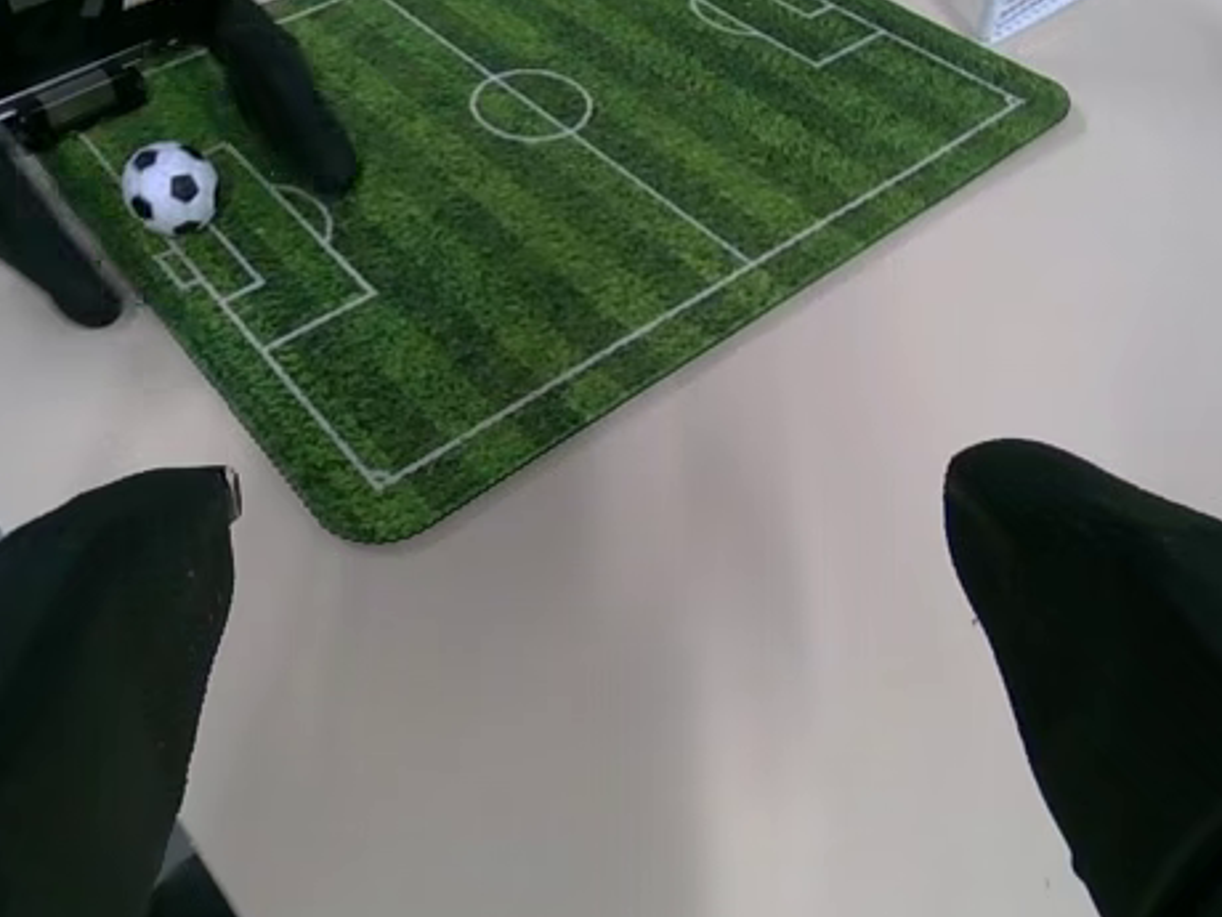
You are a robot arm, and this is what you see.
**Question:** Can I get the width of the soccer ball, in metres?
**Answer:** 0.022

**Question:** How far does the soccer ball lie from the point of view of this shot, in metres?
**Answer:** 0.253

